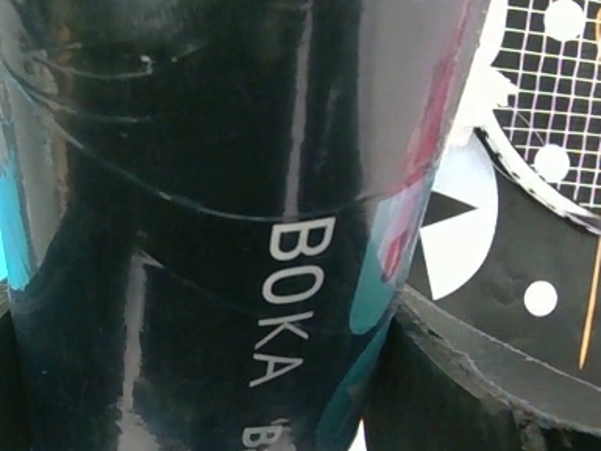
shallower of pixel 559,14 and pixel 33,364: Pixel 33,364.
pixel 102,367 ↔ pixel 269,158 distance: 4 centimeters.
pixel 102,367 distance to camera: 9 centimeters.
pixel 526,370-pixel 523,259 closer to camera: Pixel 526,370.
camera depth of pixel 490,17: 31 centimeters.
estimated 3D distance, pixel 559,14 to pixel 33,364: 30 centimeters.
